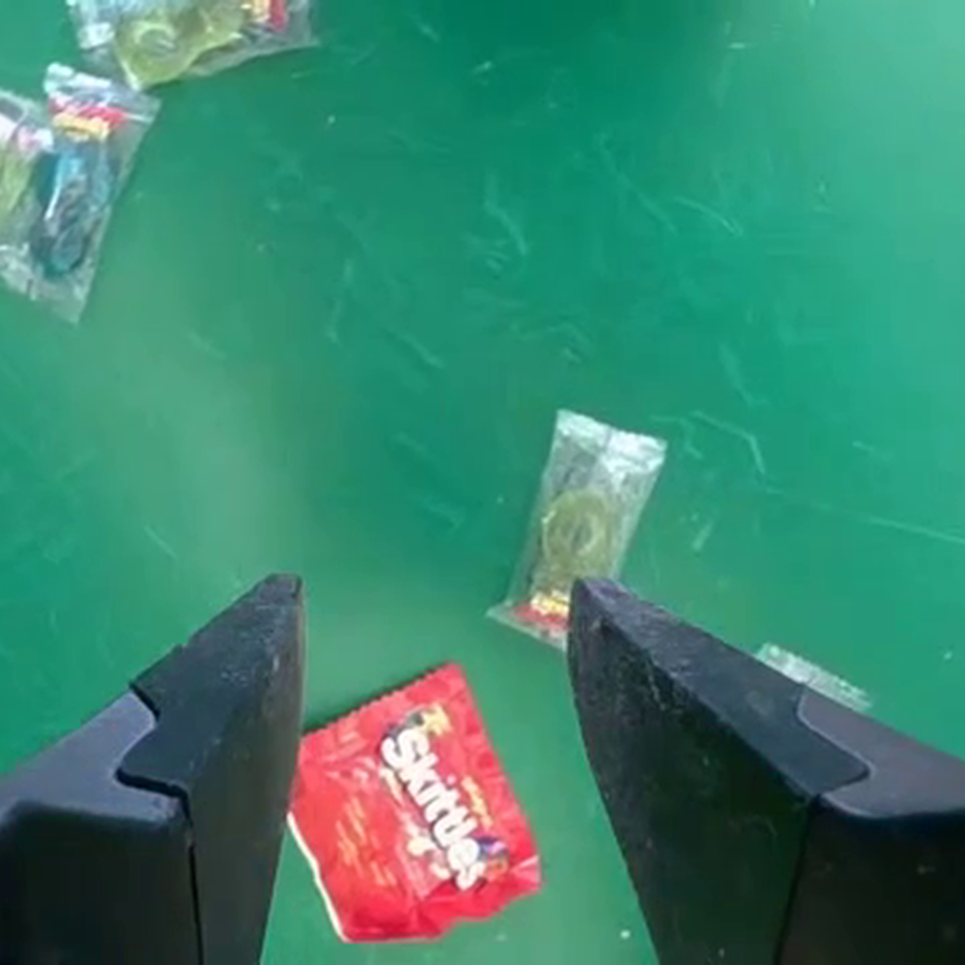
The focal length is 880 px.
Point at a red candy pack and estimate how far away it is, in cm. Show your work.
Position in the image: (408, 816)
Endpoints: (308, 859), (502, 775)
Apparent size = sqrt((502 - 308)**2 + (859 - 775)**2) = 211 px
Physical size ~ 7.1 cm
Depth = focal length * physical size / apparent size = 880 * 7.1 / 211 = 29.6 cm
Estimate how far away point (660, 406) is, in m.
0.29
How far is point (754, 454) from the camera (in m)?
0.29
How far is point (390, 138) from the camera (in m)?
0.29
